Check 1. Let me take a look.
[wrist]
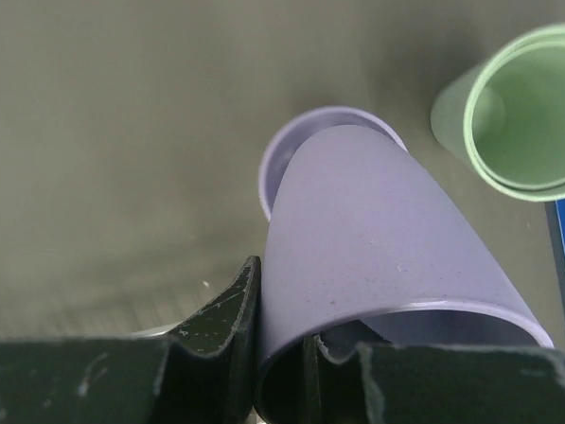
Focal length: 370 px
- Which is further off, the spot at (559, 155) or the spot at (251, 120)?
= spot at (251, 120)
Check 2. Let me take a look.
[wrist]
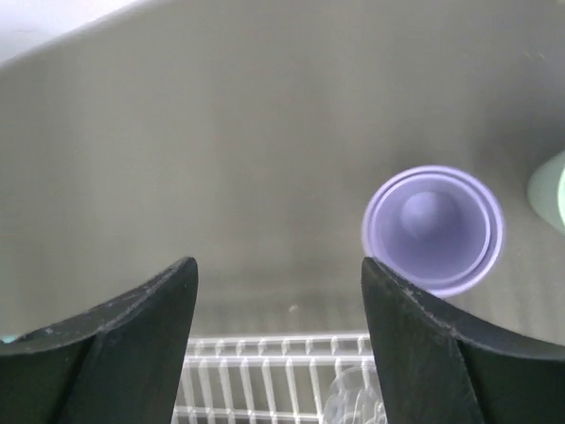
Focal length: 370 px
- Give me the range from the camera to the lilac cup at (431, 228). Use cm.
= 36
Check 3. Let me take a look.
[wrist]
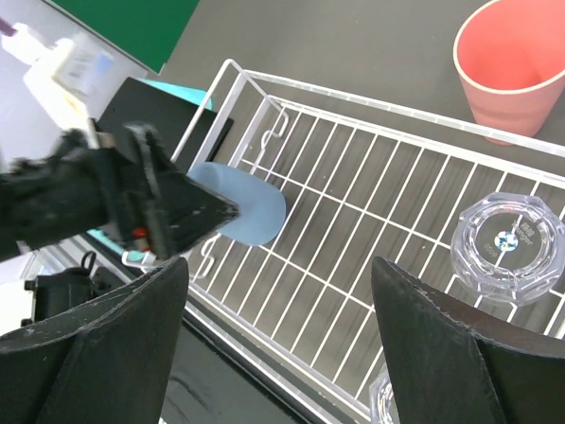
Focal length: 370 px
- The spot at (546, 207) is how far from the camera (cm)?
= 23
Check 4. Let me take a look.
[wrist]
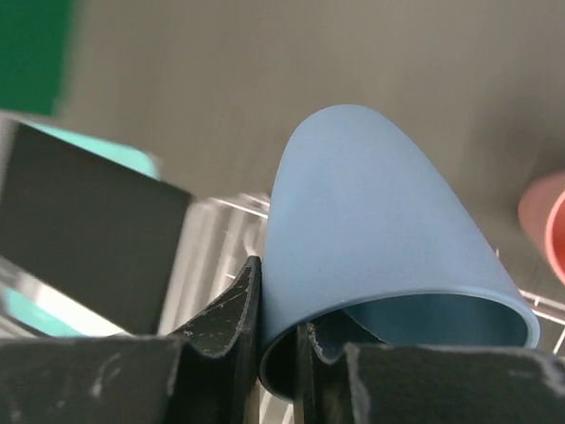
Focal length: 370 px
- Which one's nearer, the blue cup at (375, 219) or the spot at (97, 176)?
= blue cup at (375, 219)
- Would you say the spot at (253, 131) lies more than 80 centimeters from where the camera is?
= No
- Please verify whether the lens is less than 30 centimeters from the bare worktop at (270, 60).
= No
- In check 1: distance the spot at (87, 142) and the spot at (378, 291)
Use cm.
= 36
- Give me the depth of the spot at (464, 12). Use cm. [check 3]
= 43
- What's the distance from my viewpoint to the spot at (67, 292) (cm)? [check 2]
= 56
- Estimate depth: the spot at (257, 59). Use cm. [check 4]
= 38
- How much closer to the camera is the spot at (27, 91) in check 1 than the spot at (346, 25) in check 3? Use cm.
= 16
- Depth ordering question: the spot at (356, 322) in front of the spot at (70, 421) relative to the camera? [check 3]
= No
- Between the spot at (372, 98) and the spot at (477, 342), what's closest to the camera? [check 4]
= spot at (477, 342)
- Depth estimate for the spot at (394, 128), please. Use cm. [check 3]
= 44
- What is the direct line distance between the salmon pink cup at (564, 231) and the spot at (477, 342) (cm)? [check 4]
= 25
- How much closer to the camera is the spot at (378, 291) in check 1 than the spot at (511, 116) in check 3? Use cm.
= 23
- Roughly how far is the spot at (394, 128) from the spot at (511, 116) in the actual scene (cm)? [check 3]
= 14
